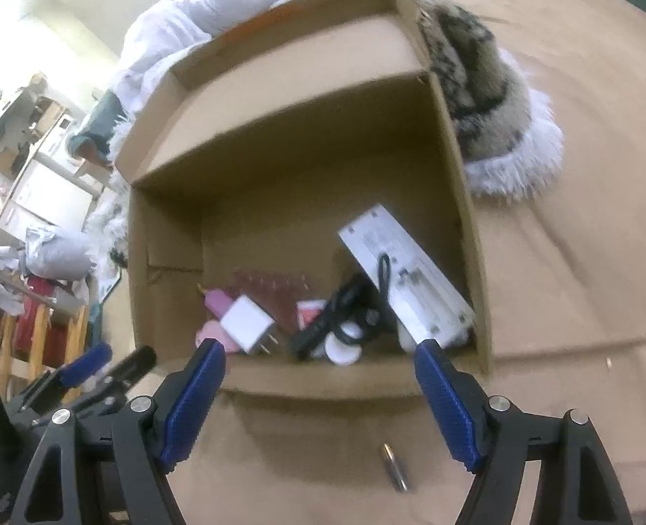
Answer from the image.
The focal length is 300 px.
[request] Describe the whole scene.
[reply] An open cardboard box holding a white plug adapter, a black cable, a pale rectangular piece and other small items sits on a tan surface. A small metallic cylinder lies in front of the box, between two black gripper fingers with blue pads. A furry item is beside the box, and a cluttered room is visible at the left.
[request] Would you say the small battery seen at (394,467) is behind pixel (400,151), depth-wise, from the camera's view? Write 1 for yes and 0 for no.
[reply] 0
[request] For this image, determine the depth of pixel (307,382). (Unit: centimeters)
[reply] Close to 18.8 centimetres.
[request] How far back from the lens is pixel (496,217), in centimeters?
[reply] Roughly 23.9 centimetres.
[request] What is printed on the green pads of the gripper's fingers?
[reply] The pads on the gripper's fingers are blue, not green, and no printing is visible on them.
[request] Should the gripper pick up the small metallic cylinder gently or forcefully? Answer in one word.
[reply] Gently
